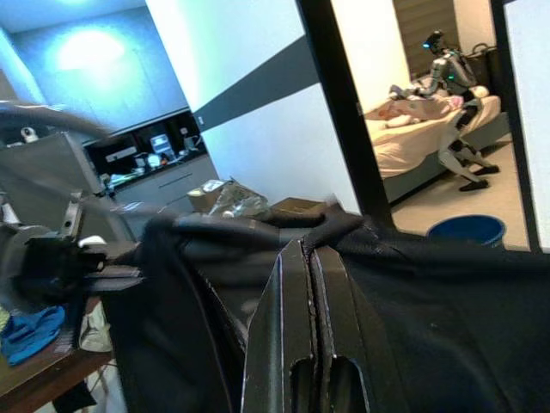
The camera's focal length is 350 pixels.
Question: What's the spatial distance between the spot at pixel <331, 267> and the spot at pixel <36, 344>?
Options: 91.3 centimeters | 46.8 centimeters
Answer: 91.3 centimeters

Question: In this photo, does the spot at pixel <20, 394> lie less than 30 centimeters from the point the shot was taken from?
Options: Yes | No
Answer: No

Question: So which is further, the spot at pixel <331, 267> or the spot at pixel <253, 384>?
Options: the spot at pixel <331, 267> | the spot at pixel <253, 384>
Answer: the spot at pixel <331, 267>

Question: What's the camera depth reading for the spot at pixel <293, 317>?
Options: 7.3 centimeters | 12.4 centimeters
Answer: 7.3 centimeters

